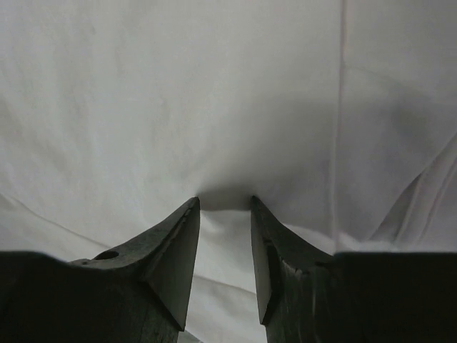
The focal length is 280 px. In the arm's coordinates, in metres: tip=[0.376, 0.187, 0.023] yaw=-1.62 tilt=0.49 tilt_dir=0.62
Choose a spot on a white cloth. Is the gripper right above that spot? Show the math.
White cloth: at (315, 106)
Spot straight below the gripper: (229, 196)
Error right in the image ≈ 0.039 m
Error up in the image ≈ 0.054 m
Image right, in the arm's axes = (cos(yaw), sin(yaw)) = (cos(-1.62), sin(-1.62)) = (-0.049, -0.999)
Image up, in the arm's axes = (-sin(yaw), cos(yaw)) = (0.999, -0.049)
Move = error right * image right + error up * image up = 0.039 * (-0.049, -0.999) + 0.054 * (0.999, -0.049) = (0.052, -0.042) m
New position = tip + move = (0.376, 0.187) + (0.052, -0.042) = (0.428, 0.145) m
Length of the move = sqrt(0.052^2 + (-0.042)^2) = 0.067 m
Lined up (within 0.02 m)? 0.067 >= 0.02, so no
